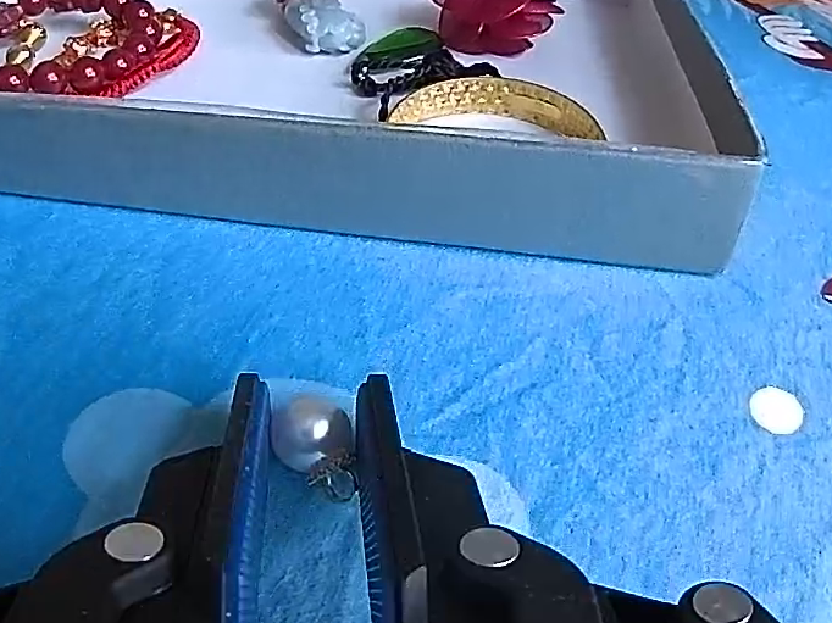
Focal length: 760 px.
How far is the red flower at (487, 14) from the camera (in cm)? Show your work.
Real size ≈ 3.7 cm
Edges: (439, 8), (551, 23)
Size in pixels = √((551 - 439)² + (23 - 8)²) = 113 px
Distance from the camera = focal length × real size / size in pixels = 760 × 3.7 / 113 = 24.9 cm
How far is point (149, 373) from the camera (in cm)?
14.3
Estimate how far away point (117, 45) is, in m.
0.257
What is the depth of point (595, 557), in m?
0.108
